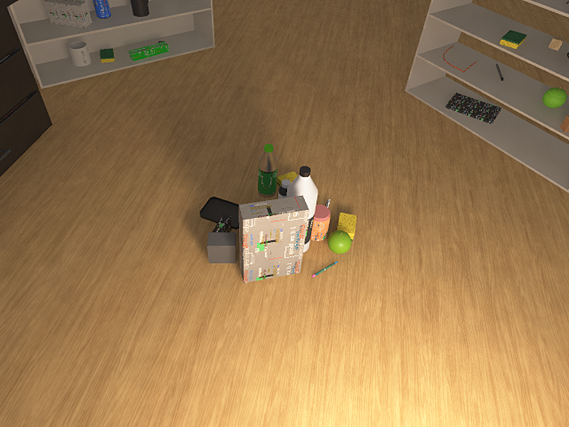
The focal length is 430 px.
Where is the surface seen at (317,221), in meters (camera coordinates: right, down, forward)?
(0.102, 0.024, 1.321)

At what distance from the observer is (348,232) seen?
1.380 m

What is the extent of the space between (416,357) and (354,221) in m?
0.465

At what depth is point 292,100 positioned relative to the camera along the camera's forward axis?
6.507ft

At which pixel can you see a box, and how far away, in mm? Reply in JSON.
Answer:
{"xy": [272, 237], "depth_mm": 1143}

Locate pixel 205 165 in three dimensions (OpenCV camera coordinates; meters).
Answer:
(-0.302, -0.185, 1.622)

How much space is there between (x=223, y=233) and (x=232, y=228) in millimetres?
127

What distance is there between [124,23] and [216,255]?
135.1 cm

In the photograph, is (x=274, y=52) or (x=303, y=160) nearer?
(x=303, y=160)

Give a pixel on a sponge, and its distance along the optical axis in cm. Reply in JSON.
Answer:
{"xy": [347, 223], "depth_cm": 140.7}

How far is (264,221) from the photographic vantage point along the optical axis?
3.571ft

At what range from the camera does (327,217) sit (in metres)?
1.322

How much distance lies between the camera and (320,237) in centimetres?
137.5

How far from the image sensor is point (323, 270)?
1.301 m

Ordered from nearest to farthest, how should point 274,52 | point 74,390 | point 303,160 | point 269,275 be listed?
1. point 74,390
2. point 269,275
3. point 303,160
4. point 274,52

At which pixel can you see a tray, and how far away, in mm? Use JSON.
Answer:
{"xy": [219, 208], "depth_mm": 1461}

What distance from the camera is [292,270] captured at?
127.9 centimetres

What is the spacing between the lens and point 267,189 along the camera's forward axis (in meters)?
1.488

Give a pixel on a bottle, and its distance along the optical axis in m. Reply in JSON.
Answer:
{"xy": [268, 173], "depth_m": 1.433}

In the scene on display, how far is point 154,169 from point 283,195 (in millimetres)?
518

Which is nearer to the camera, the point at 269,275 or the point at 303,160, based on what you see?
the point at 269,275
